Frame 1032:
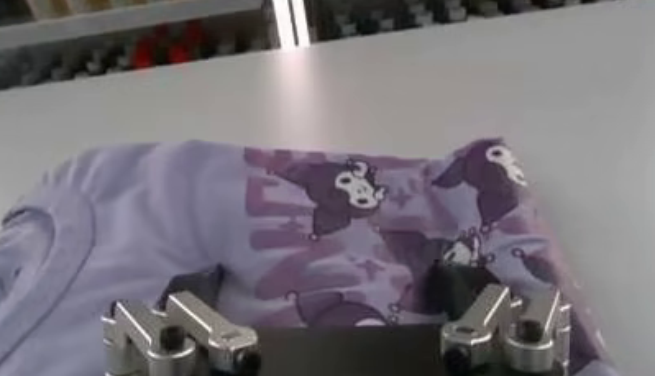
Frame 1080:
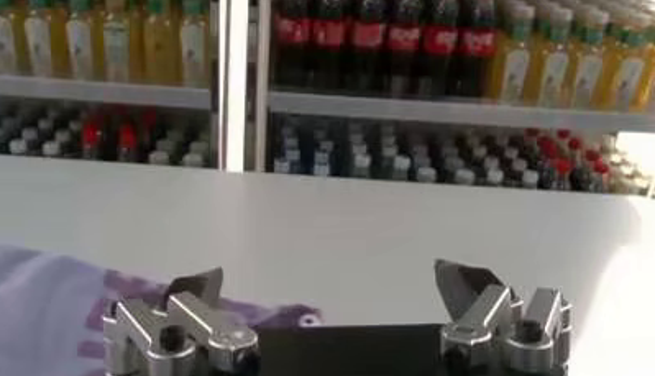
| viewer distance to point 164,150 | 45.6in |
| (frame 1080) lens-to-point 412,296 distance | 15.4in |
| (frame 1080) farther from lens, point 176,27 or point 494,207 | Point 176,27 |
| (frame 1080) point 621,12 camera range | 42.3in |
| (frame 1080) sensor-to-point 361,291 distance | 15.4in |
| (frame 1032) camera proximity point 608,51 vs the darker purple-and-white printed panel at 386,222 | The darker purple-and-white printed panel at 386,222 |
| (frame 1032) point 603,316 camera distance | 8.3in |
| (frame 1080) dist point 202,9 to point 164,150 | 12.5in |
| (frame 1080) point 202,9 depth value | 39.5in |
